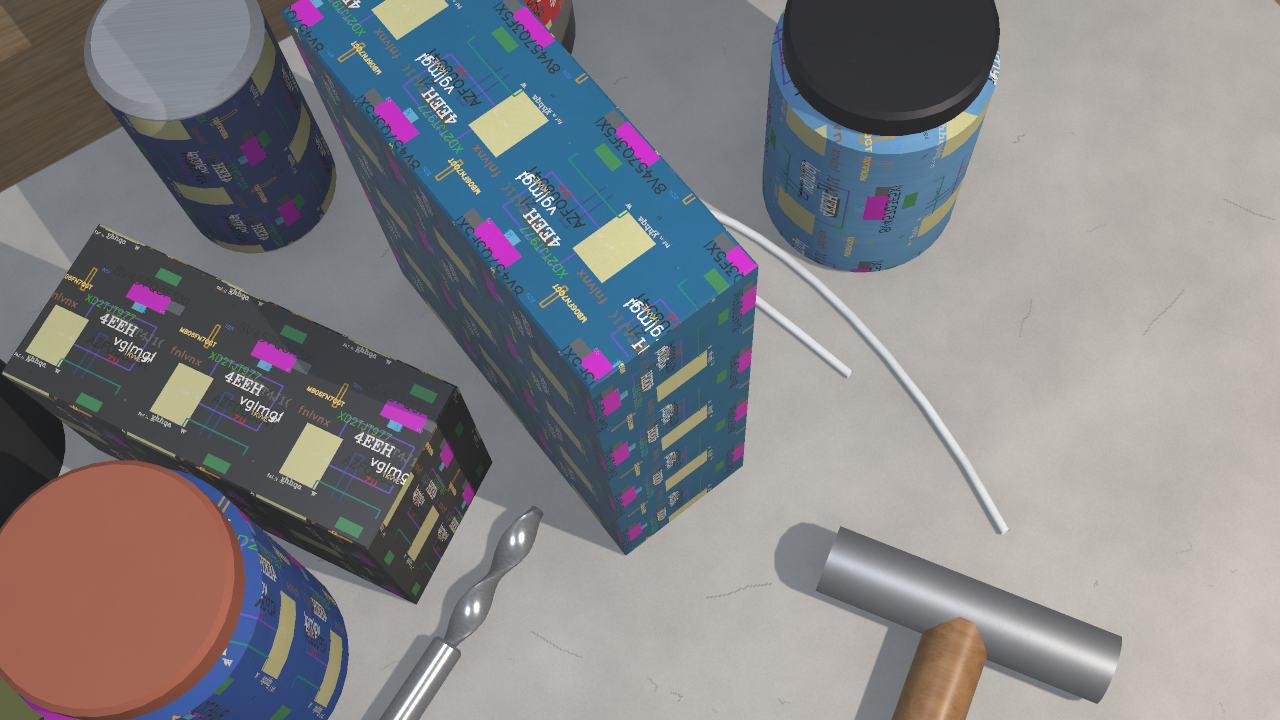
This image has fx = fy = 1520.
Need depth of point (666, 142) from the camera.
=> 66.0 cm
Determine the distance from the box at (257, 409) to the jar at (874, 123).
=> 23.4 cm
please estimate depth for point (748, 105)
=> 66.4 cm
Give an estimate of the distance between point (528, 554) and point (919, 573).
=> 15.2 cm
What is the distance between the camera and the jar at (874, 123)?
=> 52.0 cm
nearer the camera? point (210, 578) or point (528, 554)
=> Point (210, 578)
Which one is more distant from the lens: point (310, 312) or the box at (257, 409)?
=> Point (310, 312)
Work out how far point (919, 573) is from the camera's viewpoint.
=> 56.3 cm
